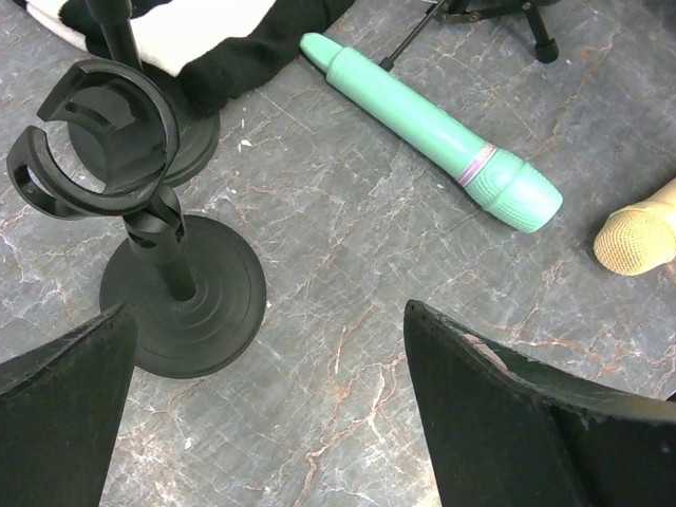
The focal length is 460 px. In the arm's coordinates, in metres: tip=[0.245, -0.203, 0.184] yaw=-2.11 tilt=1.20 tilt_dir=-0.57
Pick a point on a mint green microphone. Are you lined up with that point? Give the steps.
Mint green microphone: at (506, 185)
Where the gripper would land if lowered straight down: (249, 360)
Gap right in the picture ≈ 0.180 m
Gap up in the picture ≈ 0.119 m
Picture right, in the arm's axes = (cos(yaw), sin(yaw)) = (cos(-2.11), sin(-2.11)) = (-0.513, -0.858)
Picture up, in the arm's axes = (-sin(yaw), cos(yaw)) = (0.858, -0.513)
Move = gap right × picture right + gap up × picture up = 0.180 × (-0.513, -0.858) + 0.119 × (0.858, -0.513) = (0.010, -0.215) m
New position = tip + move = (0.245, -0.203) + (0.010, -0.215) = (0.255, -0.418) m
Length of the move = √(0.010² + (-0.215)²) = 0.215 m
Lined up (within 0.02 m)? 0.215 ≥ 0.02, so no
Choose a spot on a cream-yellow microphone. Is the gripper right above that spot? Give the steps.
Cream-yellow microphone: at (639, 240)
Where the gripper would land if lowered straight down: (249, 360)
Gap right in the picture ≈ 0.278 m
Gap up in the picture ≈ 0.082 m
Picture right, in the arm's axes = (cos(yaw), sin(yaw)) = (cos(-2.11), sin(-2.11)) = (-0.513, -0.858)
Picture up, in the arm's axes = (-sin(yaw), cos(yaw)) = (0.858, -0.513)
Move = gap right × picture right + gap up × picture up = 0.278 × (-0.513, -0.858) + 0.082 × (0.858, -0.513) = (-0.072, -0.281) m
New position = tip + move = (0.245, -0.203) + (-0.072, -0.281) = (0.173, -0.484) m
Length of the move = √((-0.072)² + (-0.281)²) = 0.290 m
Lined up (within 0.02 m)? 0.290 ≥ 0.02, so no
